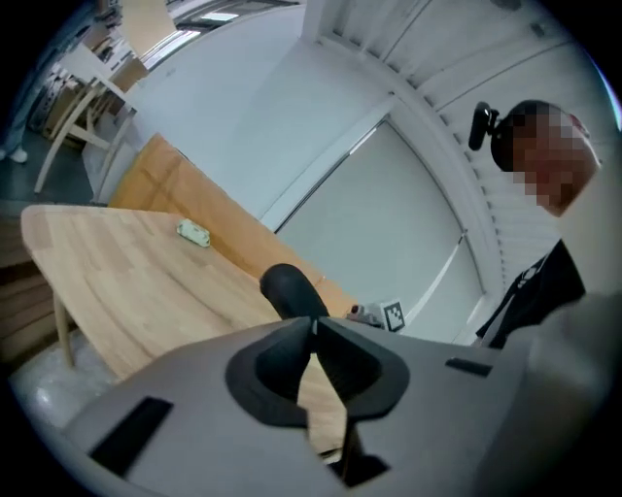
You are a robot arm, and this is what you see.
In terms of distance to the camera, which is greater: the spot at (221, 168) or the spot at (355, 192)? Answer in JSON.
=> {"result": "spot at (355, 192)"}
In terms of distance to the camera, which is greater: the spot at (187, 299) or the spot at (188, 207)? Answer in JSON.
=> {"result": "spot at (188, 207)"}
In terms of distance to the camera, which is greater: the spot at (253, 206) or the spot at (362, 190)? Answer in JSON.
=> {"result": "spot at (362, 190)"}
